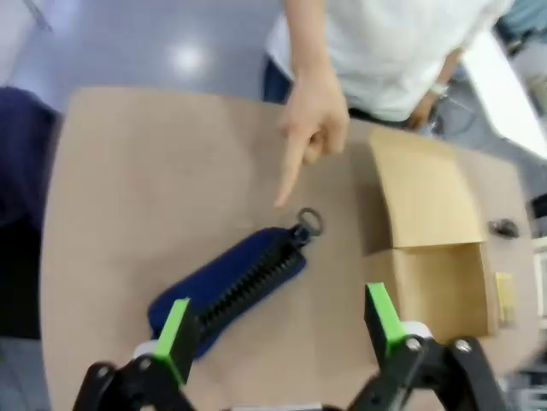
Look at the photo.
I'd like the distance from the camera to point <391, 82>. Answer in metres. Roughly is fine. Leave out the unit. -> 0.60
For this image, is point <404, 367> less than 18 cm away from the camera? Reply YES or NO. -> YES
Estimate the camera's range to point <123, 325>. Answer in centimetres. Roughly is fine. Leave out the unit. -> 35
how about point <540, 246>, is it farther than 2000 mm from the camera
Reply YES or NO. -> NO
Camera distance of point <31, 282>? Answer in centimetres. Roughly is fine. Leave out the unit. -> 48
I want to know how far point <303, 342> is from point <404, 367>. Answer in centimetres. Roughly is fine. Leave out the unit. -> 37
